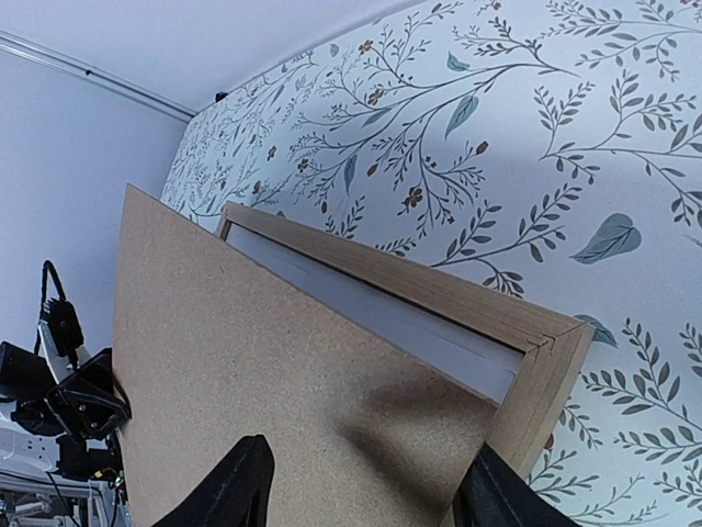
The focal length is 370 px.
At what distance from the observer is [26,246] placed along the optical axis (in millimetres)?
600

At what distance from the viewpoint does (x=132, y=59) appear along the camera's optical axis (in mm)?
564

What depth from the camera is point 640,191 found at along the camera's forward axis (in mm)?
126

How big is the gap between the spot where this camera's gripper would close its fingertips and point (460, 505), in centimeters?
3.1

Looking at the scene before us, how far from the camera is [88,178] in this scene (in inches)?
26.54

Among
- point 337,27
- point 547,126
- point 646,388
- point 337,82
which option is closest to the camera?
point 646,388

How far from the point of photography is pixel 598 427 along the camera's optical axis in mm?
116

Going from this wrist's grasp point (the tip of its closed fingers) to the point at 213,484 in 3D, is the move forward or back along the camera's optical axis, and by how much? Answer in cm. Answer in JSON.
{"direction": "back", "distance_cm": 2.8}

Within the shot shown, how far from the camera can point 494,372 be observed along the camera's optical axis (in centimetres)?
13.9

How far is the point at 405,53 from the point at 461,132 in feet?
0.353

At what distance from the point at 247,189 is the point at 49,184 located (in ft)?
1.945

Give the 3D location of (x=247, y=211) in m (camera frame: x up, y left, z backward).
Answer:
(0.045, 0.094, -0.323)

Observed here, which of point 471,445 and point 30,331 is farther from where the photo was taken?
point 30,331

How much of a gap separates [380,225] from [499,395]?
13.2cm

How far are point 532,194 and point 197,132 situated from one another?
0.662 m

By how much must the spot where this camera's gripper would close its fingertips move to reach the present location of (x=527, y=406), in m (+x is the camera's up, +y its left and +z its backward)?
(-0.001, -0.063, -0.027)

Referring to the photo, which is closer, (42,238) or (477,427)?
(477,427)

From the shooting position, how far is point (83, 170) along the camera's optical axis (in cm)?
66.6

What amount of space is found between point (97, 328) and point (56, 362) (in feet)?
1.820

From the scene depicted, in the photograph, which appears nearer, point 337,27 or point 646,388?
point 646,388

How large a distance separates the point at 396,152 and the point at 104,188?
753 millimetres

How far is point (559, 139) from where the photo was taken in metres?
0.159

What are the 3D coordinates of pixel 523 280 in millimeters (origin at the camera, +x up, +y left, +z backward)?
(-8, -78, -158)

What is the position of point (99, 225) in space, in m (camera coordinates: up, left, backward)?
(0.081, 0.571, -0.707)

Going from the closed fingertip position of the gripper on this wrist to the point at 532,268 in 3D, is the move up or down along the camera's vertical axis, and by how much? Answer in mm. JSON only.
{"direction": "up", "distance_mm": 49}

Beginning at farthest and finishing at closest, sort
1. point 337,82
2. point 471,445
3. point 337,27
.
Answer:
point 337,27 → point 337,82 → point 471,445

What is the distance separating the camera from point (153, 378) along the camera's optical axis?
239 mm
